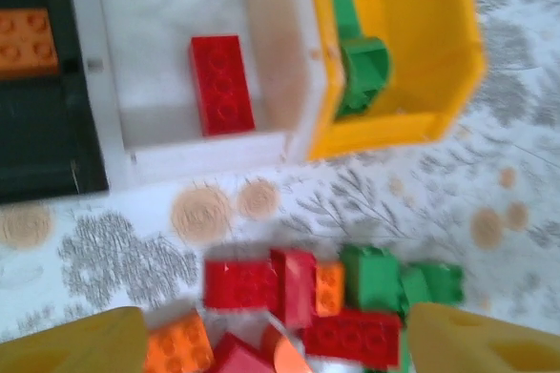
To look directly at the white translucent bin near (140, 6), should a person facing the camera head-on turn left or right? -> right
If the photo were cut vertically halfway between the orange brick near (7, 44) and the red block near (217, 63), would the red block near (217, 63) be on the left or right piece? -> right
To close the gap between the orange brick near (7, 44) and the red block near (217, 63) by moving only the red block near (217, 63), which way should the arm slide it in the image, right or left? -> left
